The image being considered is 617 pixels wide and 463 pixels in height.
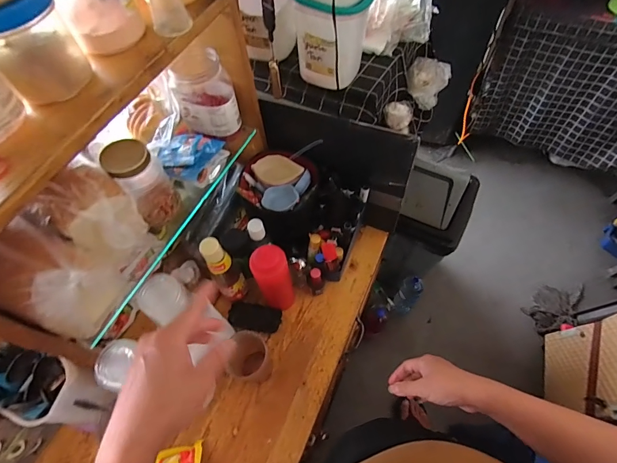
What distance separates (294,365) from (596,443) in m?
0.469

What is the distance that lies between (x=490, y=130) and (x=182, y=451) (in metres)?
1.987

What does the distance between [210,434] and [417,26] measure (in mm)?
940

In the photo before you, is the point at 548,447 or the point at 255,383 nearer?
the point at 548,447

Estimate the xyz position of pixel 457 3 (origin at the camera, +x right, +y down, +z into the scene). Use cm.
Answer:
(62.8, -96.1, 146.8)

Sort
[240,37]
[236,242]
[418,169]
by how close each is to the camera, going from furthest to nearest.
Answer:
[418,169]
[236,242]
[240,37]

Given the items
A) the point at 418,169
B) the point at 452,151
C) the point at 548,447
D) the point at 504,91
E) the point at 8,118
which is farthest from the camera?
the point at 452,151

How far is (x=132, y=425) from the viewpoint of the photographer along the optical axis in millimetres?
277

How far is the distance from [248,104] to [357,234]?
385 millimetres

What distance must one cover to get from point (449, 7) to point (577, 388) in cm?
151.5

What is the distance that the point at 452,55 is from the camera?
1.642m

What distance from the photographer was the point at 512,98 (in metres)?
1.720

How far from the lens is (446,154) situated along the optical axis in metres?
1.999

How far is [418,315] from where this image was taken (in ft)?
5.052

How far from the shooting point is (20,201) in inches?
12.49

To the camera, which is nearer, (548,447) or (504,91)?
(548,447)

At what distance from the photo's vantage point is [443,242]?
1.119 metres

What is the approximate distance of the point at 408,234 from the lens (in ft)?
3.878

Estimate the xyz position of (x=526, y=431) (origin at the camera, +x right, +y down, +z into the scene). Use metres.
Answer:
(0.263, 0.241, 0.418)

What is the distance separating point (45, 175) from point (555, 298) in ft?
5.940

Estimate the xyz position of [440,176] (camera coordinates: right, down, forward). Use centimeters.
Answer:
(41.9, -17.5, 110.7)

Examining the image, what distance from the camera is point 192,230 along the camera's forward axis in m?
0.721

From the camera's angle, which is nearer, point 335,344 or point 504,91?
point 335,344
